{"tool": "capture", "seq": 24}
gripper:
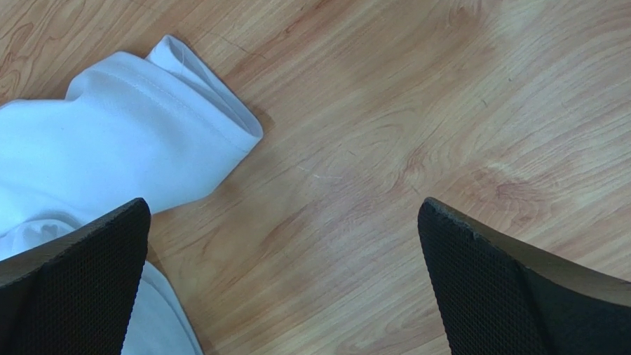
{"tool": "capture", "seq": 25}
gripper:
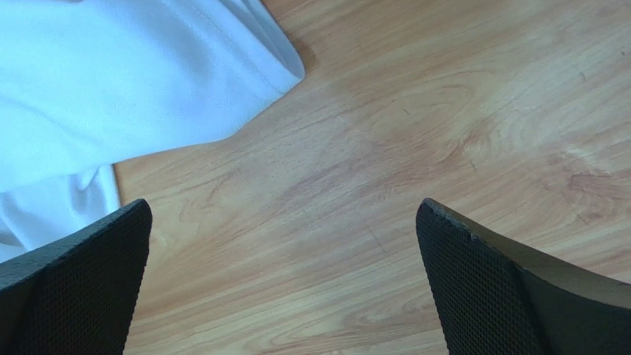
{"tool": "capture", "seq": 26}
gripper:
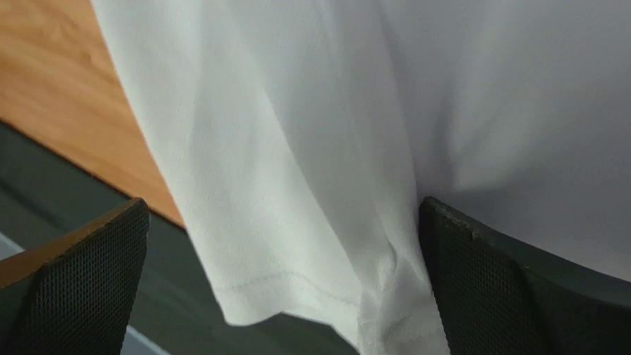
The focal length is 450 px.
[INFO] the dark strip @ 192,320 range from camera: 269 mm
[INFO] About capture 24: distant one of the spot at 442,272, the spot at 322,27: the spot at 322,27
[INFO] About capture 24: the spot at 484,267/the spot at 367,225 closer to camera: the spot at 484,267
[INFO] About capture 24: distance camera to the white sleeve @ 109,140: 259 mm
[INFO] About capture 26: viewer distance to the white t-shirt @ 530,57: 119 mm
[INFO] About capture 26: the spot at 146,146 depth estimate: 214 mm
